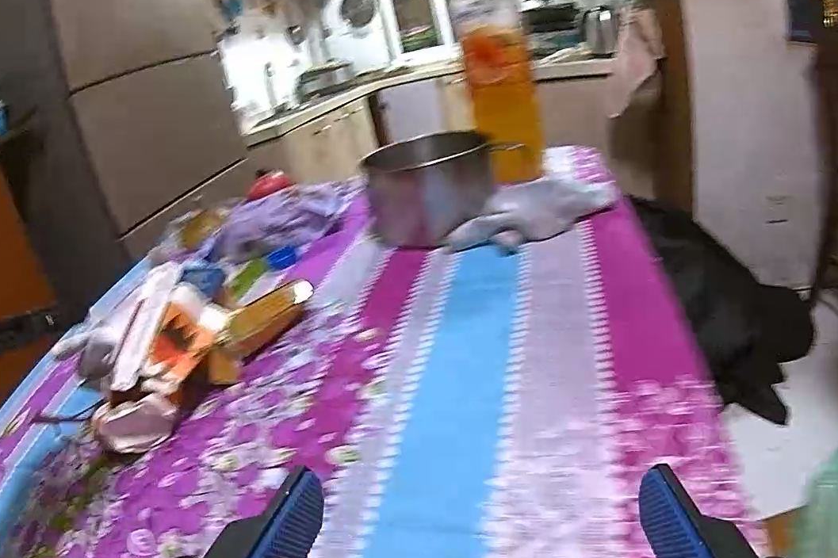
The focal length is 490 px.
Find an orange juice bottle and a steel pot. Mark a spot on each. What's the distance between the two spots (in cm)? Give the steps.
Orange juice bottle: pixel (484, 9), depth ~ 46.8 cm
Steel pot: pixel (427, 185), depth ~ 43.8 cm
Difference across the image ~ 24.2 cm
Depth difference = 46.8 - 43.8 = 3.0 cm
Distance = sqrt(difference across the image**2 + depth difference**2) = sqrt(24.2**2 + 3.0**2) = 24.4 cm
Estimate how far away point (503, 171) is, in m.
0.59
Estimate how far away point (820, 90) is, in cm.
112.3
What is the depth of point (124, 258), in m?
0.85
